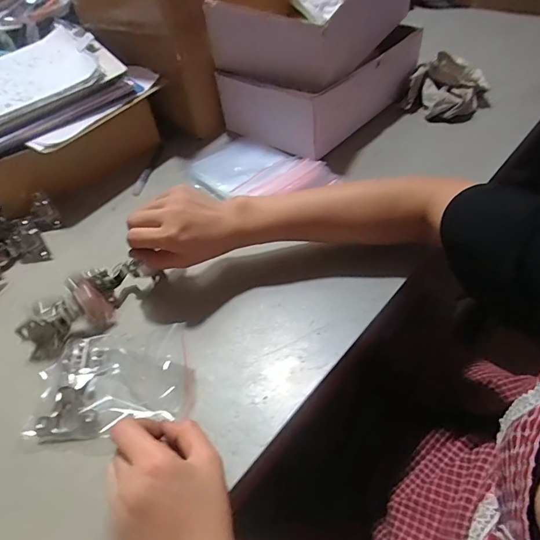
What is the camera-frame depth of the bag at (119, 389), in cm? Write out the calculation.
Opposite edges: (30, 419), (195, 397)
Real span across the line of sight ≈ 16.5 cm
Span in pixels = √((195 - 30)² + (419 - 397)²) = 166 px
Focal length ≈ 410 px
Distance from the camera = focal length · real span / span in pixels = 410 · 16.5 / 166 = 40.8 cm
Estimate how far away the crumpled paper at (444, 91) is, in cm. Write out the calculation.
Opposite edges: (400, 102), (489, 102)
Real span across the line of sight ≈ 14.7 cm
Span in pixels = 489 - 400 = 89 px
Distance from the camera = focal length · real span / span in pixels = 410 · 14.7 / 89 = 67.7 cm
